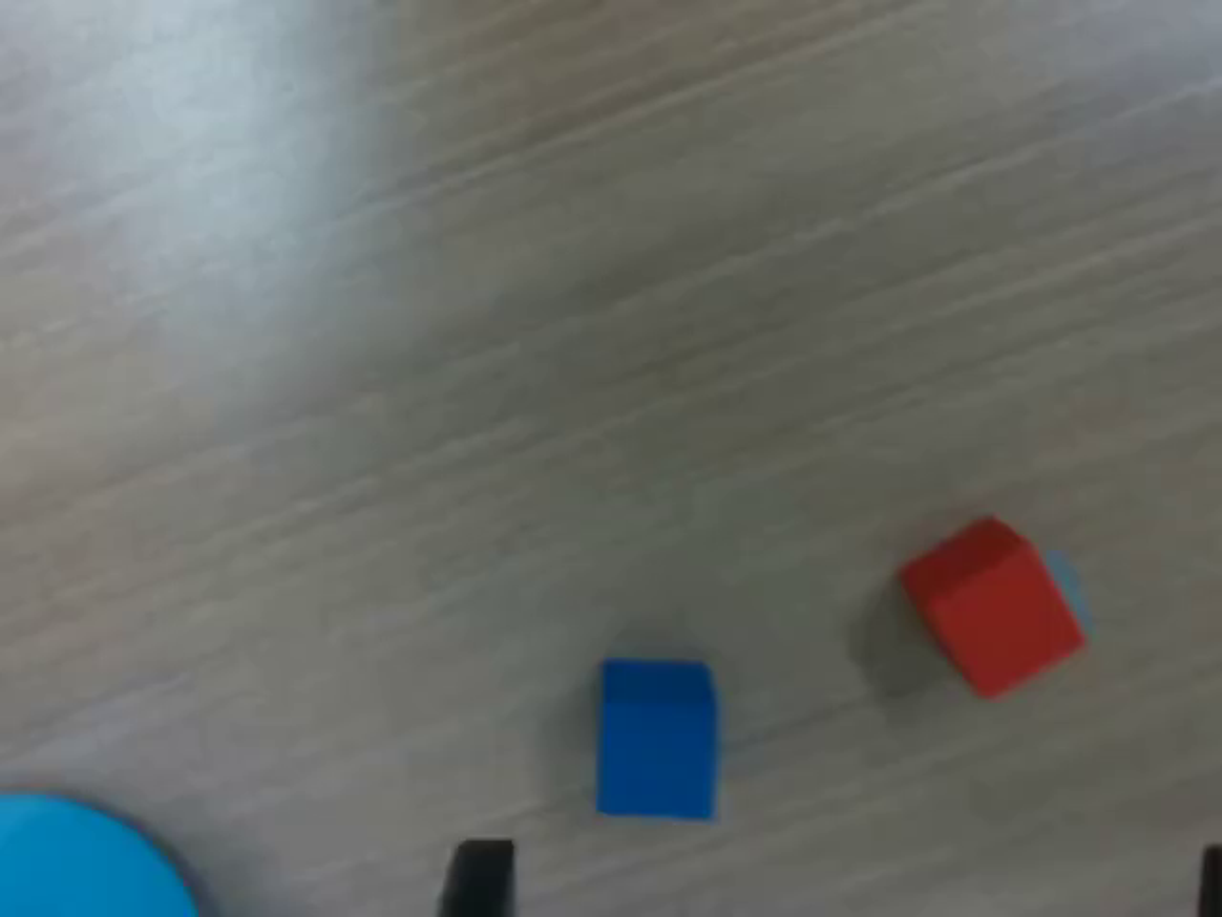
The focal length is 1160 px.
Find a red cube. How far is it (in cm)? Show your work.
Pixel: (991, 604)
Edges: (949, 538), (1036, 672)
Apparent span = √((1036 − 949)² + (672 − 538)²) = 160 px
True span ≈ 3.5 cm
Distance from the camera = focal length × true span ÷ apparent span = 1160 × 3.5 ÷ 160 = 25.4 cm
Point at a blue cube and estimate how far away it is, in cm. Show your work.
Pixel: (653, 738)
Edges: (655, 816), (660, 661)
Apparent span = √((660 − 655)² + (816 − 661)²) = 155 px
True span ≈ 3.5 cm
Distance from the camera = focal length × true span ÷ apparent span = 1160 × 3.5 ÷ 155 = 26.2 cm
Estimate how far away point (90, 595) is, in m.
0.266
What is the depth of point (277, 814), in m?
0.275
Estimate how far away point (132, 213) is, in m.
0.253
